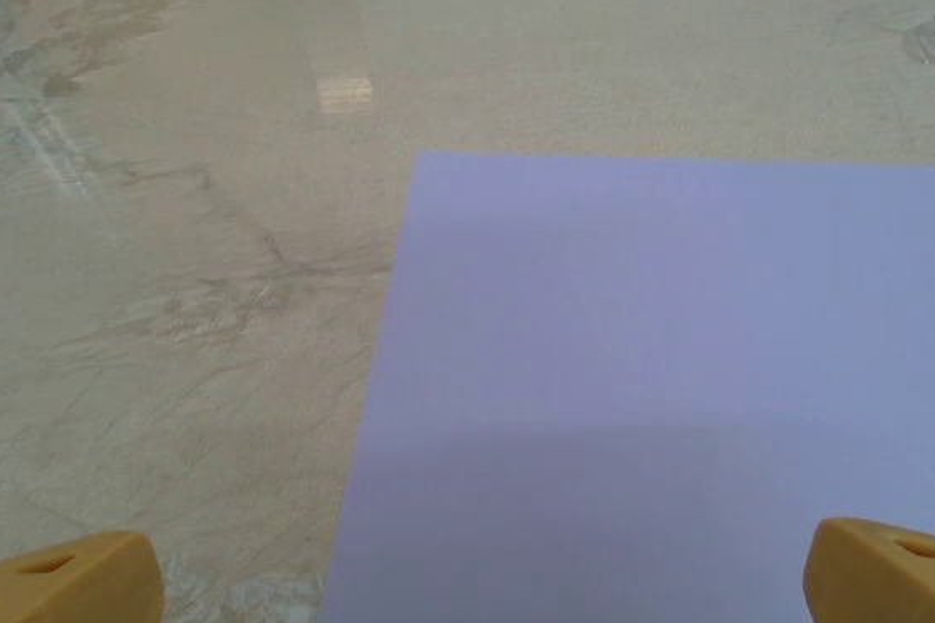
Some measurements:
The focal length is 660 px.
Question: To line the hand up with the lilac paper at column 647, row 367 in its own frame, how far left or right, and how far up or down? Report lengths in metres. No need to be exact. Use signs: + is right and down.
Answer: 0.05, 0.02

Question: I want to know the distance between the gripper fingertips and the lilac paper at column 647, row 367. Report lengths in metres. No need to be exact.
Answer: 0.10

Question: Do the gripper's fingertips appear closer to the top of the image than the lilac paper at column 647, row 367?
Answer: no

